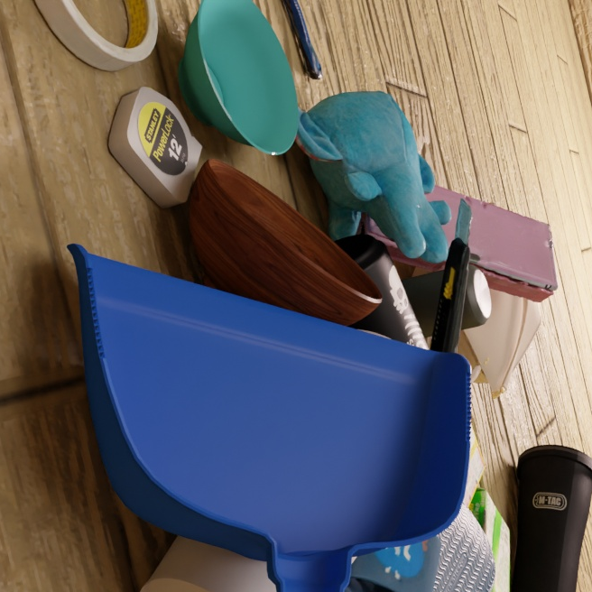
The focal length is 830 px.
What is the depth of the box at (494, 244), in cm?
84.5
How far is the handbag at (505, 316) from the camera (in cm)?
92.9
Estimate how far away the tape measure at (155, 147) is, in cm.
53.4
